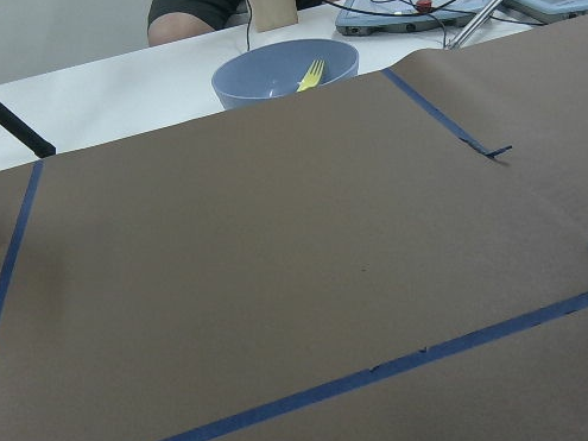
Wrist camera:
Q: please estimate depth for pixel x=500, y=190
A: Approximately 418mm
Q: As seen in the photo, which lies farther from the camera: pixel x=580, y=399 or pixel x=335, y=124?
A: Pixel x=335, y=124
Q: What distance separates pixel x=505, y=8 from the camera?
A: Approximately 1006mm
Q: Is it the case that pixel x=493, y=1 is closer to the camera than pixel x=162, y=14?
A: Yes
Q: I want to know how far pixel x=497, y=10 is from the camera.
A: Approximately 1010mm
